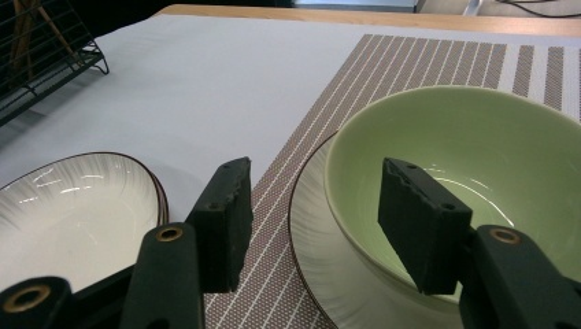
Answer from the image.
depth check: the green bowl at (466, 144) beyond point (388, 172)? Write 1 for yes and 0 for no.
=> 1
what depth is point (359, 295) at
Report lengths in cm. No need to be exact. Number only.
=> 16
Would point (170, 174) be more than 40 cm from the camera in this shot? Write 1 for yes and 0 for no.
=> 0
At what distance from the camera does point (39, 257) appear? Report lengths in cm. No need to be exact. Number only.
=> 22
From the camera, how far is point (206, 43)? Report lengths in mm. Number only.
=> 440
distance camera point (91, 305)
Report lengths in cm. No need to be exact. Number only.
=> 6
